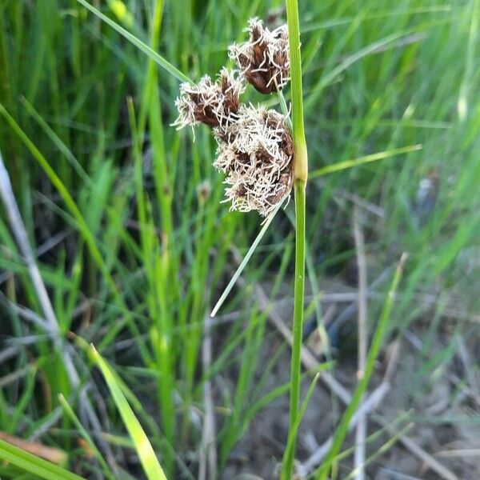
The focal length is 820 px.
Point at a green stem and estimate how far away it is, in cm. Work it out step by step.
Location: (296, 324)
Edges: (289, 478), (303, 182)
Apparent size = √((303 − 289)² + (478 − 182)²) = 296 px
Physical size ≈ 6.6 cm
Depth = focal length × physical size ÷ apparent size = 820 × 6.6 ÷ 296 = 18.3 cm
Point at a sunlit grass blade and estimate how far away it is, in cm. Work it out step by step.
Location: (366, 374)
Edges: (323, 479), (406, 255)
Apparent size = √((406 − 323)² + (479 − 255)²) = 239 px
Physical size ≈ 6.2 cm
Depth = focal length × physical size ÷ apparent size = 820 × 6.2 ÷ 239 = 21.3 cm
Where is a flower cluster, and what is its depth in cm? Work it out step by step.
Location: (244, 124)
Edges: (250, 20), (252, 209)
Apparent size = √((252 − 250)² + (209 − 20)²) = 189 px
Physical size ≈ 4.1 cm
Depth = focal length × physical size ÷ apparent size = 820 × 4.1 ÷ 189 = 17.8 cm
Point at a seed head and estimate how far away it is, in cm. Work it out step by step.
Location: (255, 159)
Edges: (255, 109), (256, 210)
Apparent size = √((256 − 255)² + (210 − 109)²) = 101 px
Physical size ≈ 2.1 cm
Depth = focal length × physical size ÷ apparent size = 820 × 2.1 ÷ 101 = 17.0 cm
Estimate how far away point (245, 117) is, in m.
0.175
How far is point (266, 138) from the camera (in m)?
0.168
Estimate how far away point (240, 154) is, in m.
0.174
